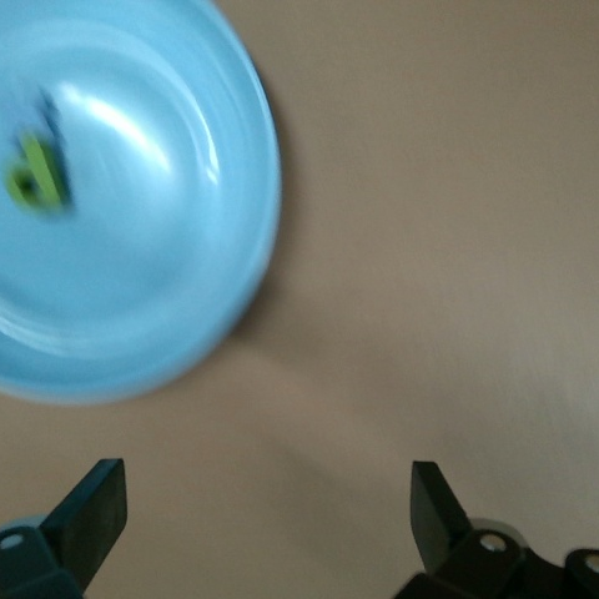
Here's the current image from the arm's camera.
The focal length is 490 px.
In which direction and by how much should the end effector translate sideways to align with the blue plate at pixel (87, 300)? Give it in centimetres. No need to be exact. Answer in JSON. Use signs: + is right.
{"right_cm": -9}
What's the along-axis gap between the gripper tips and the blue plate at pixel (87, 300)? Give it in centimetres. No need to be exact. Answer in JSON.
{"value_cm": 8}
